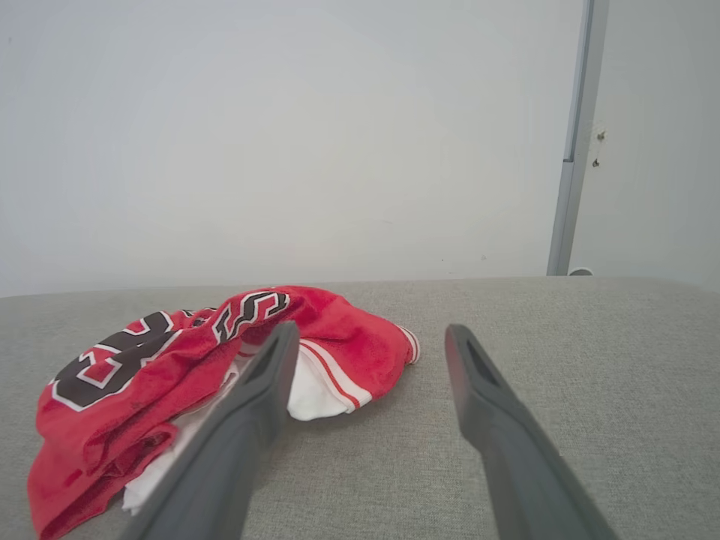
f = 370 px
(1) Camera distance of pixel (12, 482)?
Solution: 25.2 cm
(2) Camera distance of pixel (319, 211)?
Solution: 58.3 cm
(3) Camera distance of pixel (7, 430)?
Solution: 29.5 cm
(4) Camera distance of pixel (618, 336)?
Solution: 30.8 cm
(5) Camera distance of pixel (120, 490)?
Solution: 22.6 cm
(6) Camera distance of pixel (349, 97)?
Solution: 50.6 cm
